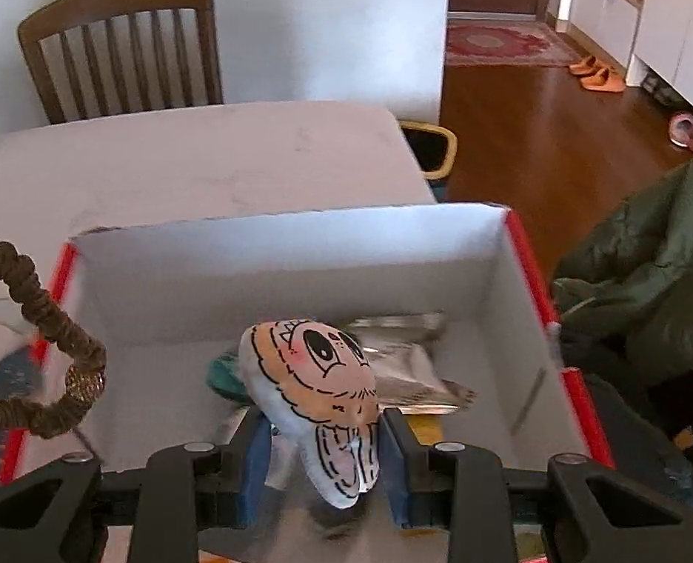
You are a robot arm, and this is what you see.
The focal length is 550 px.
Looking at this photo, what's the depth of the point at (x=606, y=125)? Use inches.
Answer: 72.7in
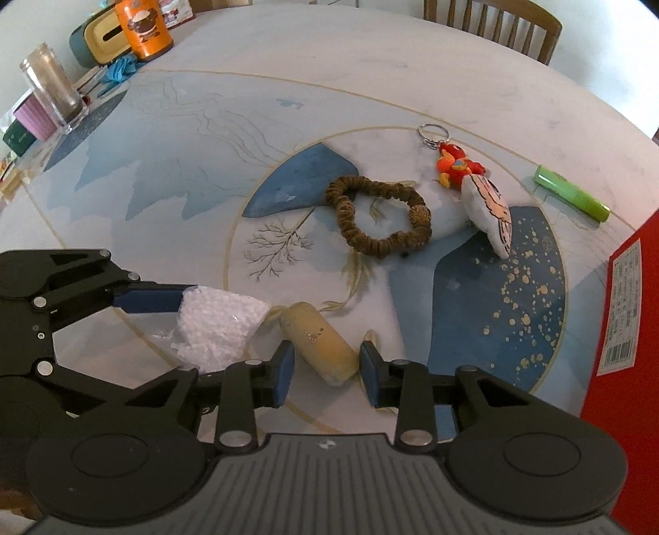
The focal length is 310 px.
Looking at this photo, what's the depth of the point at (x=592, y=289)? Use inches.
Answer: 6.5in
